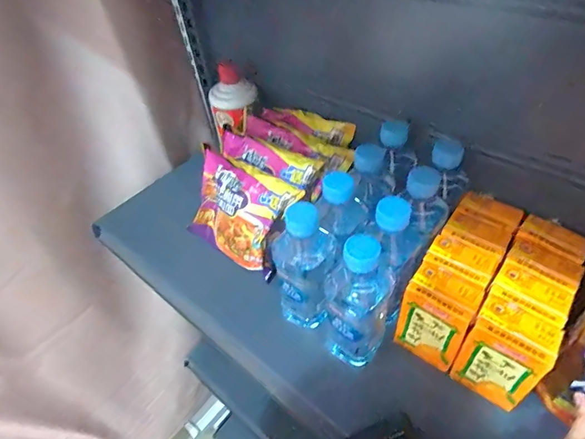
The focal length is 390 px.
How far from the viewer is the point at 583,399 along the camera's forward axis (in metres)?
0.331

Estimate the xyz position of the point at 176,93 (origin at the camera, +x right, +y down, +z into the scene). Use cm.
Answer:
(-21.3, -23.2, 71.0)

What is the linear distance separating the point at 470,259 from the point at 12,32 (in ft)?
1.728

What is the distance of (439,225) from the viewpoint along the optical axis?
1.406ft

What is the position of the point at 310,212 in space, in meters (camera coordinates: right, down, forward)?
(0.018, -0.007, 0.382)

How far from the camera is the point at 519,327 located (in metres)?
0.348

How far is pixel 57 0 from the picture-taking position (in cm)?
43.1

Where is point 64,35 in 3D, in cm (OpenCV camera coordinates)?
(-27.8, -22.4, 47.2)

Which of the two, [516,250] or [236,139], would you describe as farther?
[236,139]

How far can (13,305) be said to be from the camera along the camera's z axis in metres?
0.635

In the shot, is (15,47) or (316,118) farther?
(316,118)

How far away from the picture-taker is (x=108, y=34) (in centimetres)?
54.2

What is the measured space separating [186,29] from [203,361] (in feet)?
2.647

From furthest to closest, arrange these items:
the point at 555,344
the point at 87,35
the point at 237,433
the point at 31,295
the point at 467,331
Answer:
the point at 237,433
the point at 31,295
the point at 87,35
the point at 467,331
the point at 555,344

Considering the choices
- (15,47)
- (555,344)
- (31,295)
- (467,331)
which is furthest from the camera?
(31,295)

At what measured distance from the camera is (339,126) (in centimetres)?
55.6

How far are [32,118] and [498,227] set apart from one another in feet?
1.986

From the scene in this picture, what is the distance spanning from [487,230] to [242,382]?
0.852 meters

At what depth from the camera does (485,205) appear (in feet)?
1.494

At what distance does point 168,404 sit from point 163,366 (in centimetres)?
15.0

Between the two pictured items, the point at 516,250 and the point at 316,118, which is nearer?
the point at 516,250

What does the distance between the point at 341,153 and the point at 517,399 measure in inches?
13.89

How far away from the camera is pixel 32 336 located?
26.87 inches
